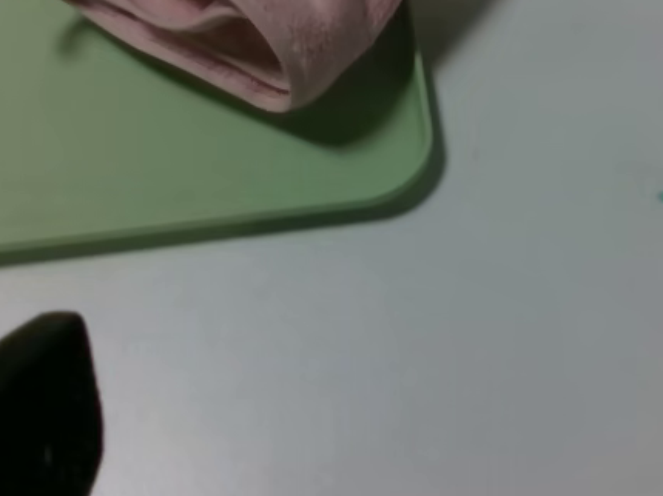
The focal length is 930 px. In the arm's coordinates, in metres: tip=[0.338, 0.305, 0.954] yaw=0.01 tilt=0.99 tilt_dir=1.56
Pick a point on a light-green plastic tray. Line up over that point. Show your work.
Light-green plastic tray: at (85, 150)
Where the gripper would land: below the picture
Error right in the picture ≈ -0.154 m
Error up in the picture ≈ 0.186 m
Picture right, in the arm's axes = (cos(yaw), sin(yaw)) = (cos(0.01), sin(0.01)) = (1.000, 0.010)
Picture up, in the arm's axes = (-sin(yaw), cos(yaw)) = (-0.010, 1.000)
Move = error right × picture right + error up × picture up = -0.154 × (1.000, 0.010) + 0.186 × (-0.010, 1.000) = (-0.156, 0.184) m
New position = tip + move = (0.338, 0.305) + (-0.156, 0.184) = (0.182, 0.489) m
Length of the move = √((-0.156)² + 0.184²) = 0.241 m
Lined up before the move (within 0.02 m)? 0.241 ≥ 0.02, so no
